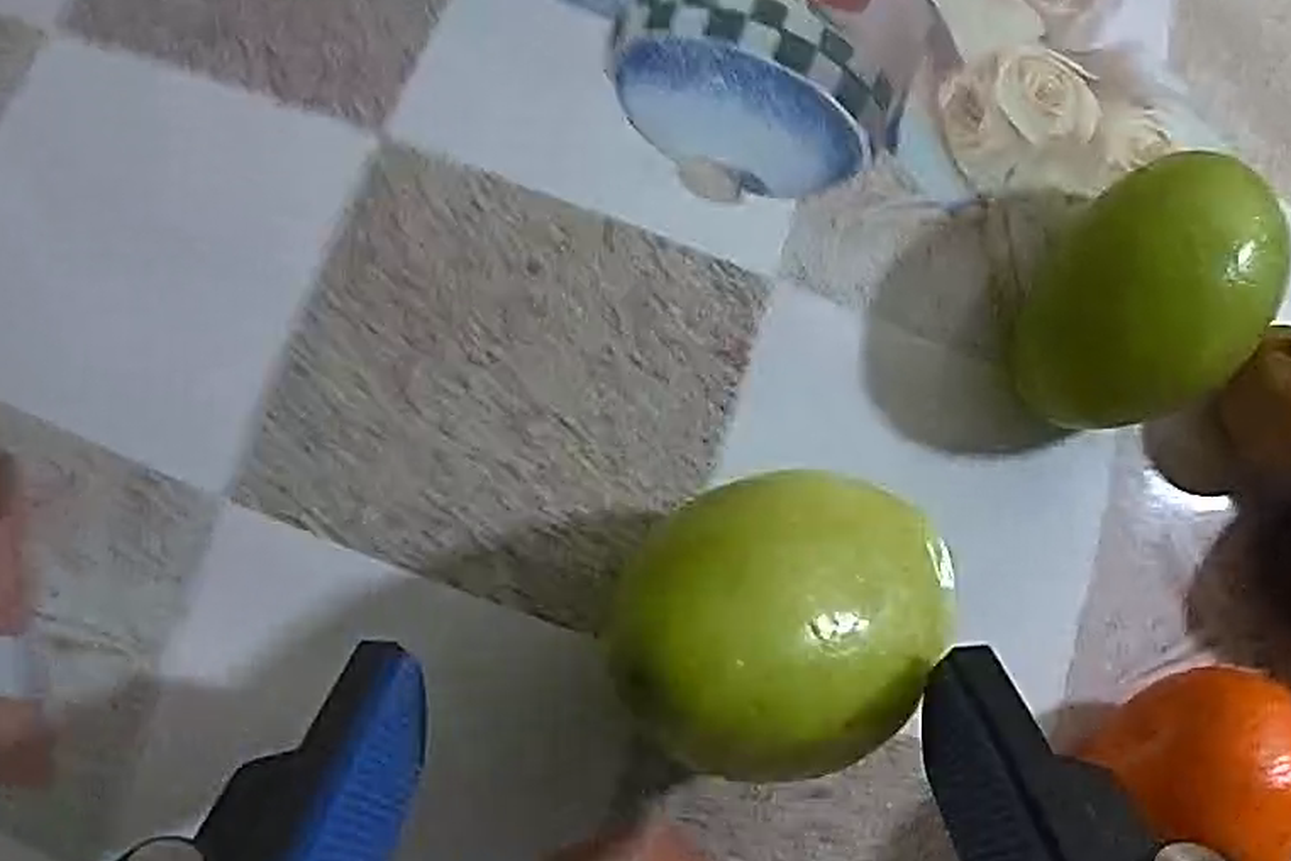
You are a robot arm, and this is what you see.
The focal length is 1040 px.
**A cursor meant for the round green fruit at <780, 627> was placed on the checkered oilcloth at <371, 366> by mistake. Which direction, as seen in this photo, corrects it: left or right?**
right

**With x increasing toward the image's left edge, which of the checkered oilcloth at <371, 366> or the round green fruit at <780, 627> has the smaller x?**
the round green fruit

